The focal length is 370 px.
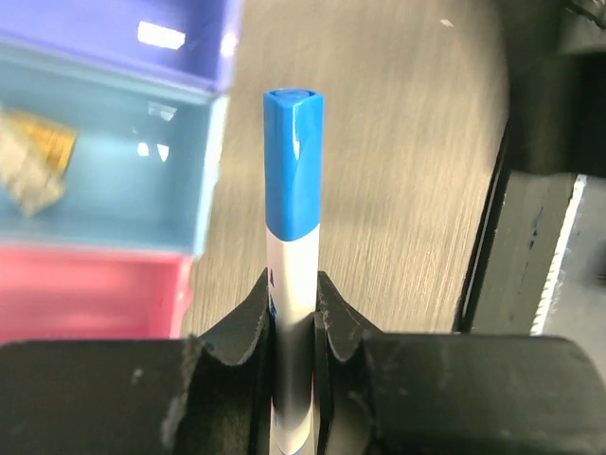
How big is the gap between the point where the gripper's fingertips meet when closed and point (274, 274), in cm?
5.5

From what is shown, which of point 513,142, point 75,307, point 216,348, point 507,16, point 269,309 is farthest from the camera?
point 513,142

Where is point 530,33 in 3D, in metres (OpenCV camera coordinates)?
(0.201, -0.173, 0.325)

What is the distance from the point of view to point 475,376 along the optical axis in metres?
0.033

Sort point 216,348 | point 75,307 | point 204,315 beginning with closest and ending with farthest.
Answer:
point 216,348
point 75,307
point 204,315

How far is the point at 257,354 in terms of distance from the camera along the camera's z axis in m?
0.071

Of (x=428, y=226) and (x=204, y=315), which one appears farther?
(x=428, y=226)

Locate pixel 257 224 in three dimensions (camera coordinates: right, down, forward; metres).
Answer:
(-0.033, -0.004, 0.266)

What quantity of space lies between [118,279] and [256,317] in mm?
172

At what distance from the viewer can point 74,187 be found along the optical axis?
8.20 inches

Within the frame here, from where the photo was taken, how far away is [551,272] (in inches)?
17.19

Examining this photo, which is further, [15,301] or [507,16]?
[507,16]

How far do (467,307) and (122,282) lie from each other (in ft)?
1.077

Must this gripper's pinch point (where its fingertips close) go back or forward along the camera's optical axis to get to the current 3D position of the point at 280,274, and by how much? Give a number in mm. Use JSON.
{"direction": "back", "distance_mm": 56}

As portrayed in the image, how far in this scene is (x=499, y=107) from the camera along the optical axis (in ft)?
1.120

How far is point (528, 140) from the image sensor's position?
14.00 inches

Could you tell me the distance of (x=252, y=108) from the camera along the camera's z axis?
24.5 cm

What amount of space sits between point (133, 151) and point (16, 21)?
0.257 ft

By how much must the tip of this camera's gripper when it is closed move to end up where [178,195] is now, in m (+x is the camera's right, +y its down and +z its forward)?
(-0.073, -0.039, 0.076)

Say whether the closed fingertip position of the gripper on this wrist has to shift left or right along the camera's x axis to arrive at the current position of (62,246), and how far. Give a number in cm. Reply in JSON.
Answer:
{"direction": "left", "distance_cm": 9.7}

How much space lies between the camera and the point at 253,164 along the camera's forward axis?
25.4 cm

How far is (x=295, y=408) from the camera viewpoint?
10.6 cm

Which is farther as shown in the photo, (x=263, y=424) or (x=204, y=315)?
(x=204, y=315)

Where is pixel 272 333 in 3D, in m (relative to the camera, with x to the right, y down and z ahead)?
(-0.009, 0.028, 0.101)

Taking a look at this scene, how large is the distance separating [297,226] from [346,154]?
0.681ft

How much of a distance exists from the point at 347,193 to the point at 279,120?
0.220m

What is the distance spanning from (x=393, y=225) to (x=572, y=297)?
12.75 inches
